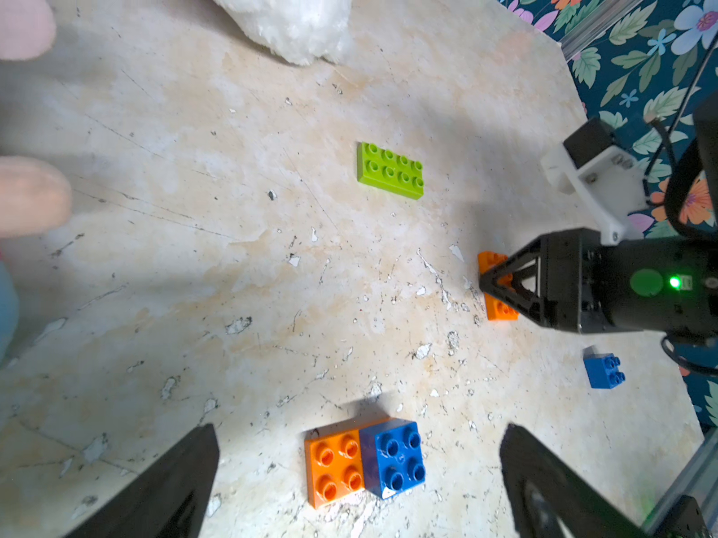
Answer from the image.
- If the camera's far clipping plane were pulled steadily inward, which of the blue brick located at (392,458) or the green brick located at (386,171) would get clipped first?
- the green brick
- If this were one lens of a stereo pair, which would show the larger disparity between left and right images: the green brick located at (386,171) or the blue brick located at (392,458)?
- the blue brick
